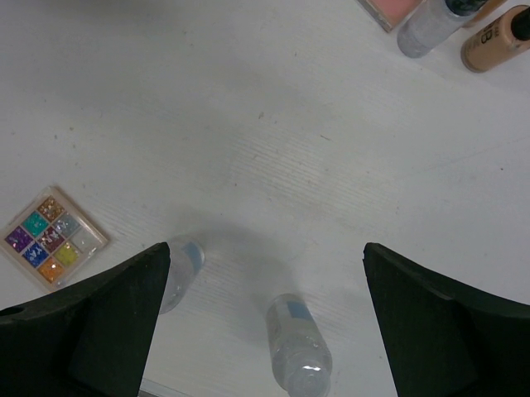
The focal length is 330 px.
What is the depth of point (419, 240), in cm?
30.9
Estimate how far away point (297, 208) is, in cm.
30.1
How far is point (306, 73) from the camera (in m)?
0.298
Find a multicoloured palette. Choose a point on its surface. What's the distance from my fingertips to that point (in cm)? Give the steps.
Where the fingertips would meet: pixel (264, 252), depth ~ 14.9 cm
Multicoloured palette: pixel (50, 239), depth ~ 28.2 cm
Forward = object depth - fingertip depth = 28.2 - 14.9 = 13.3 cm
Right of the fingertips ~ -18.9 cm
Down from the fingertips ~ 1.1 cm
Distance = sqrt(forward**2 + right**2 + down**2) = sqrt(13.3**2 + (-18.9)**2 + 1.1**2) = 23.1 cm
